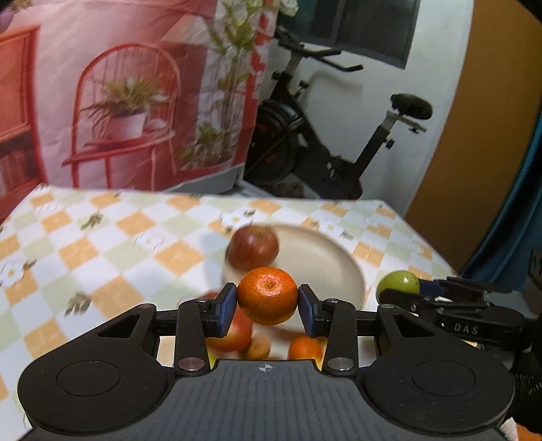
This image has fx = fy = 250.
Query: Now determine: the point at (185, 189) or the point at (460, 223), which is farther from the camera?
Result: The point at (185, 189)
Query: The point at (128, 200) and the point at (318, 81): which of them is farther from the lens?
Result: The point at (318, 81)
Query: Give me the depth of the point at (161, 188). In cm, please.
Result: 98.9 cm
Query: What is the depth value of the point at (211, 161), in cm?
Result: 116.1 cm
Query: Distance of the point at (418, 72) from the lens, in cm?
Result: 97.5 cm
